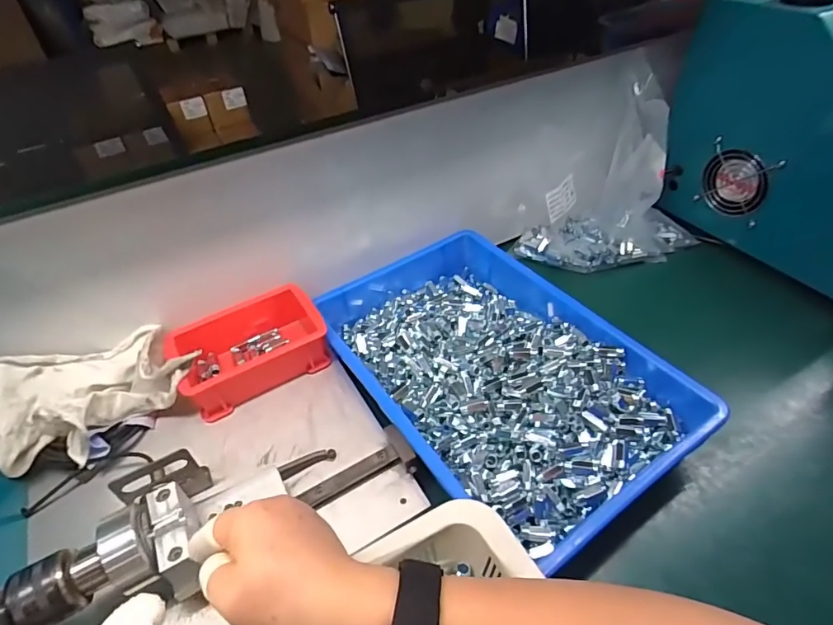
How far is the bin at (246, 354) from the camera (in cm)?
51.6
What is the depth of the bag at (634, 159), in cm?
62.5
